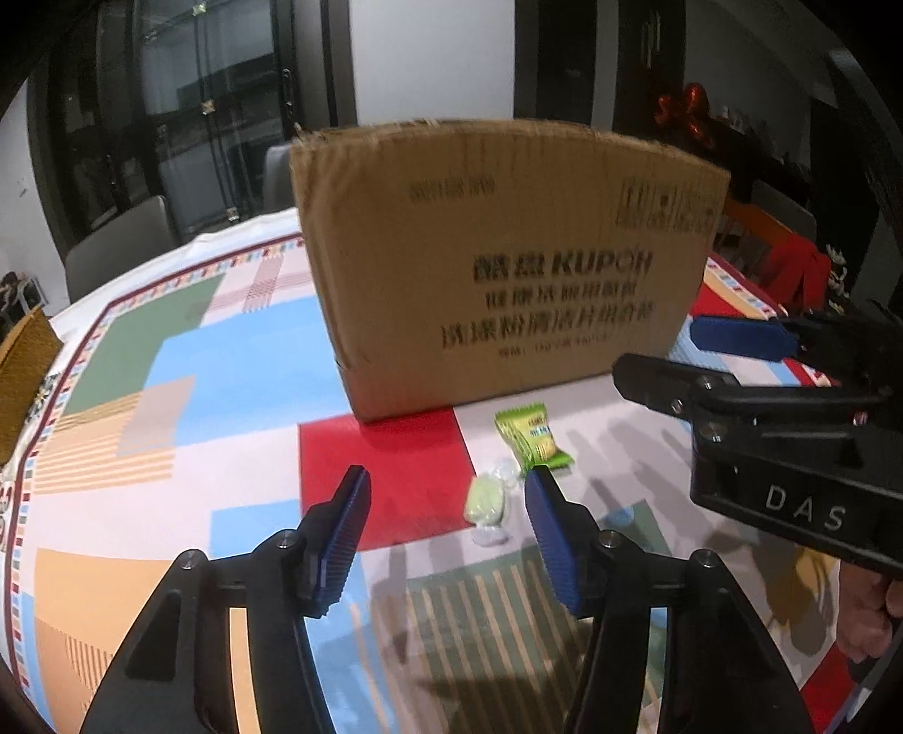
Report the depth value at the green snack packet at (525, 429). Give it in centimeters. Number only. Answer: 18.6
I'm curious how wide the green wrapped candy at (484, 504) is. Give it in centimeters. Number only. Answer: 1.8
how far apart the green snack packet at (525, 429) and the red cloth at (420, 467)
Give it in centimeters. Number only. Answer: 6.1
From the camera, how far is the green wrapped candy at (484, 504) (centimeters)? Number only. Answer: 16.0
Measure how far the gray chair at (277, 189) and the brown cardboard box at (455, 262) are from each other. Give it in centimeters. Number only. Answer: 79.4
